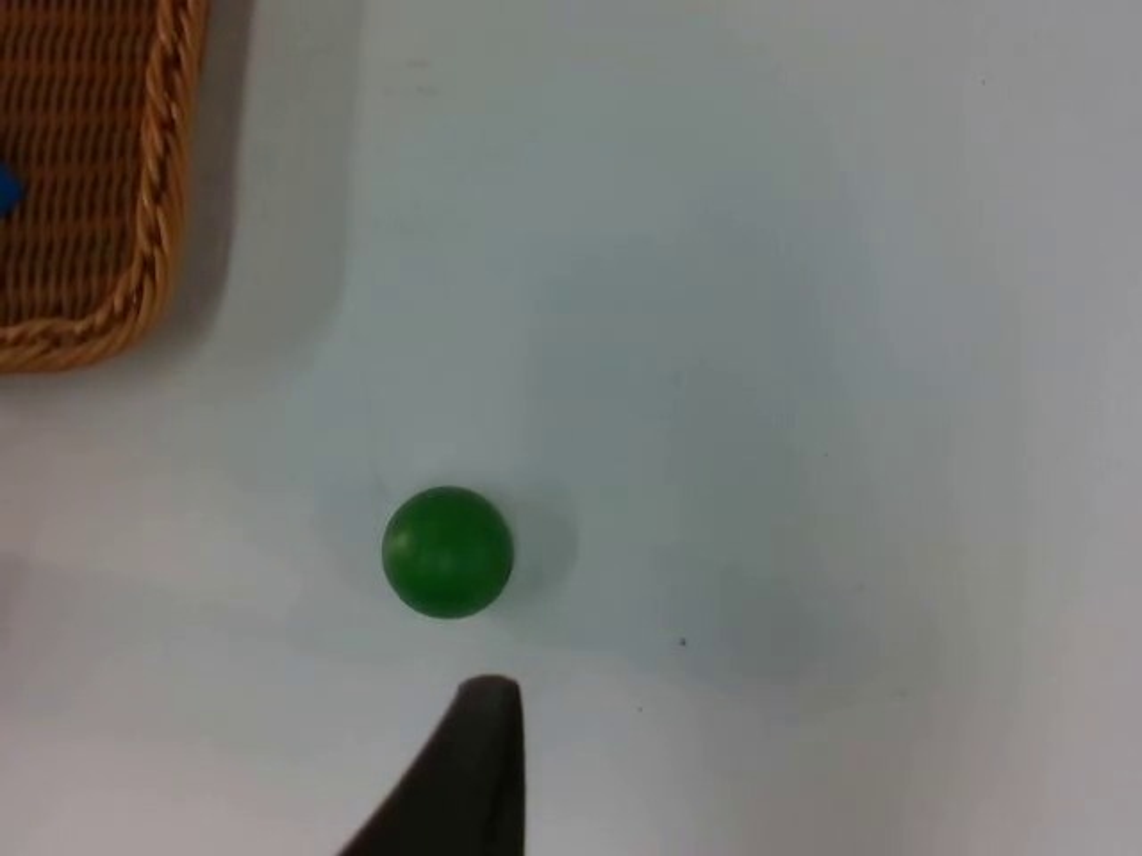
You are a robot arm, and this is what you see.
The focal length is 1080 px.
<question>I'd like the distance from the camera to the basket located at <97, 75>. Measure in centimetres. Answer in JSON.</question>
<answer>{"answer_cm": 44.4}</answer>
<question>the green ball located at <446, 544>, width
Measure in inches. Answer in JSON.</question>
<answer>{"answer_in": 1.7}</answer>
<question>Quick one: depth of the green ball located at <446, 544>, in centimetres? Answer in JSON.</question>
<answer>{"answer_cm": 34.7}</answer>
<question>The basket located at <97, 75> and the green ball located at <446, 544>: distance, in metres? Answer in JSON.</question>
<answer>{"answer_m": 0.256}</answer>
